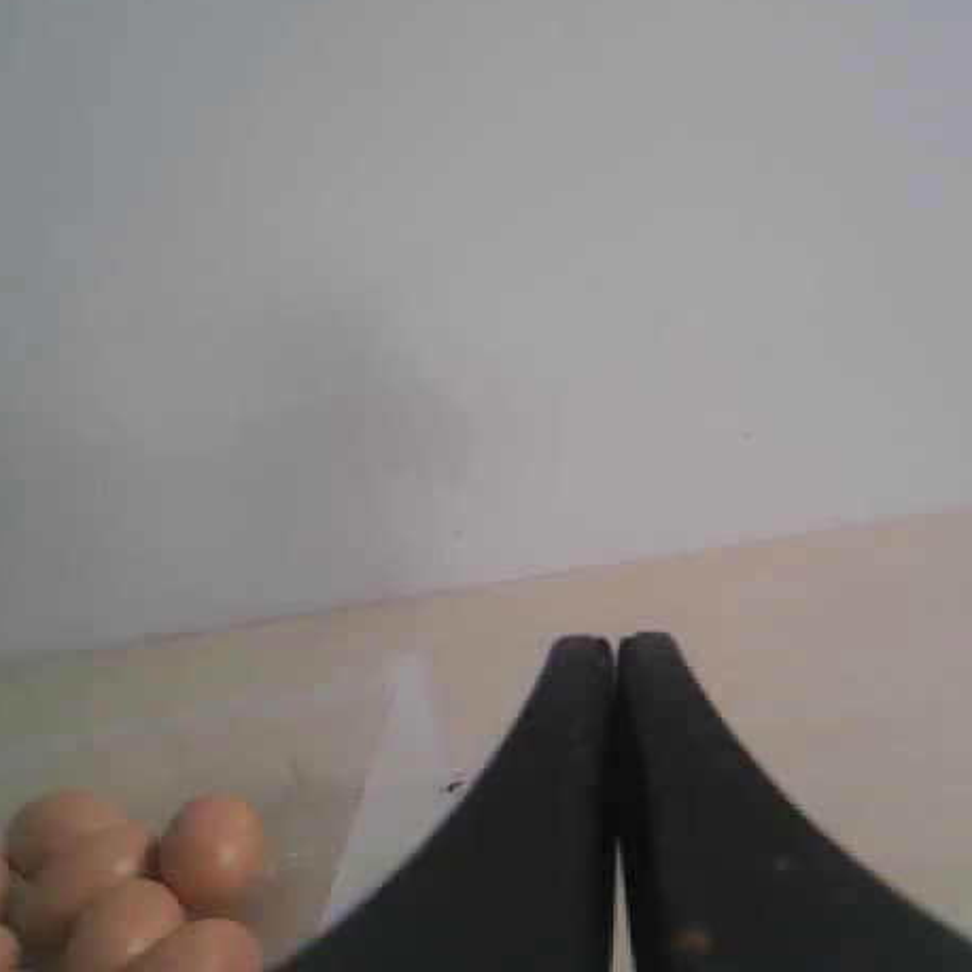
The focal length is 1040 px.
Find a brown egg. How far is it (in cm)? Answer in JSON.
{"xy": [213, 839], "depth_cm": 44.1}
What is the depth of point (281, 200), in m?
0.639
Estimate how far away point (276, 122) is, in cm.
62.4
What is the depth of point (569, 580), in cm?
71.4
